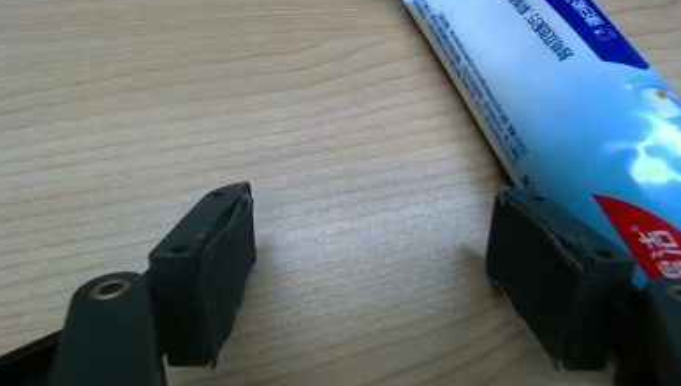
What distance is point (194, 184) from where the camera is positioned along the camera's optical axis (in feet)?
0.383

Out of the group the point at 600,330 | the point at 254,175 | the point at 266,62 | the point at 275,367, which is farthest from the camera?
the point at 266,62

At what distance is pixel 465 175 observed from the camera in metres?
0.120

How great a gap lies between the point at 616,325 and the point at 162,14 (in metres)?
0.178

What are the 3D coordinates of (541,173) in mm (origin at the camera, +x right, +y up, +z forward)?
(52, 5, 98)

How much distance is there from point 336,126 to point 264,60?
41 millimetres

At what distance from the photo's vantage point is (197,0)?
16.1cm

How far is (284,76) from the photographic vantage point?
0.457 feet

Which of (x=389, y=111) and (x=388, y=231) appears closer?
(x=388, y=231)

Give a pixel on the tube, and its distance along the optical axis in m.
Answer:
(571,90), 0.097 m

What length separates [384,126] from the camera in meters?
0.129

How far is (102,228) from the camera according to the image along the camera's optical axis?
0.109 meters

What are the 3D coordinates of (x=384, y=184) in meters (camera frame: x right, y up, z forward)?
(0.014, 0.003, 0.118)

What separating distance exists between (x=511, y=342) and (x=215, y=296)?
7.3cm

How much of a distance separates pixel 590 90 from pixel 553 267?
52 mm

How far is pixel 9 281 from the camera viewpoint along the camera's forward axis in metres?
0.101

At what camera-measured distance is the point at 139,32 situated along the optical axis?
150 mm

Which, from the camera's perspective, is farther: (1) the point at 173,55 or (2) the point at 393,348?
(1) the point at 173,55
